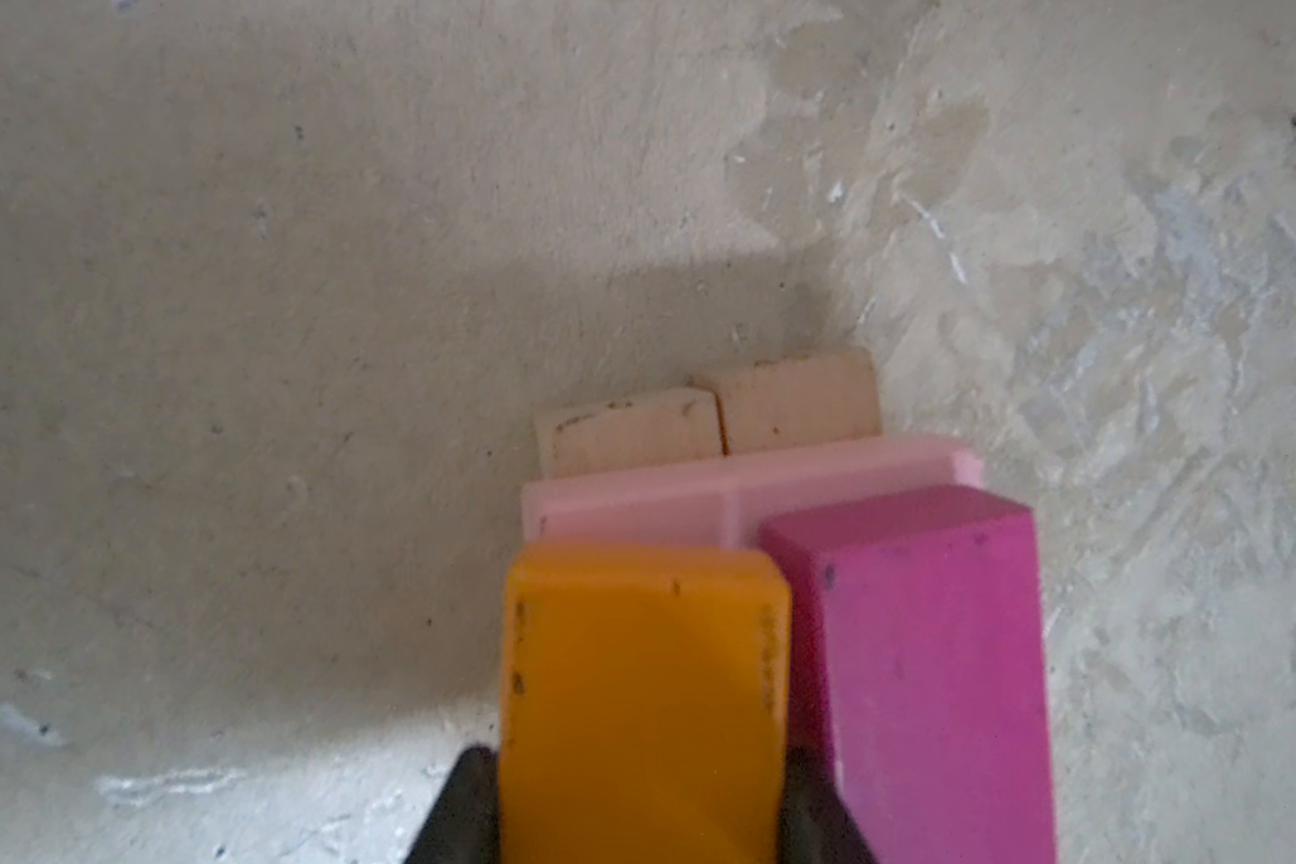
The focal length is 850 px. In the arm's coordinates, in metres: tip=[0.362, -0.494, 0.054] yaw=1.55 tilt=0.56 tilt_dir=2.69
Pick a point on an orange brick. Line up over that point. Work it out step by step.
Orange brick: at (640, 663)
Spot straight below the gripper: (627, 813)
Offset right in the picture ≈ -0.001 m
Offset up in the picture ≈ 0.018 m
Picture right, in the arm's axes = (cos(yaw), sin(yaw)) = (cos(1.55), sin(1.55)) = (0.021, 1.000)
Picture up, in the arm's axes = (-sin(yaw), cos(yaw)) = (-1.000, 0.021)
Move = offset right × picture right + offset up × picture up = -0.001 × (0.021, 1.000) + 0.018 × (-1.000, 0.021) = (-0.018, -0.001) m
New position = tip + move = (0.362, -0.494) + (-0.018, -0.001) = (0.344, -0.495) m
Distance to move = √((-0.018)² + (-0.001)²) = 0.018 m
Lined up to begin with (within 0.02 m)? 0.018 < 0.02, so yes
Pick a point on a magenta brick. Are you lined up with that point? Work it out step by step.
Magenta brick: at (936, 688)
Spot straight below the gripper: (627, 813)
Offset right in the picture ≈ 0.034 m
Offset up in the picture ≈ 0.012 m
Picture right, in the arm's axes = (cos(yaw), sin(yaw)) = (cos(1.55), sin(1.55)) = (0.021, 1.000)
Picture up, in the arm's axes = (-sin(yaw), cos(yaw)) = (-1.000, 0.021)
Move = offset right × picture right + offset up × picture up = 0.034 × (0.021, 1.000) + 0.012 × (-1.000, 0.021) = (-0.011, 0.034) m
New position = tip + move = (0.362, -0.494) + (-0.011, 0.034) = (0.351, -0.460) m
Distance to move = √((-0.011)² + 0.034²) = 0.036 m
Lined up (within 0.02 m)? 0.036 ≥ 0.02, so no
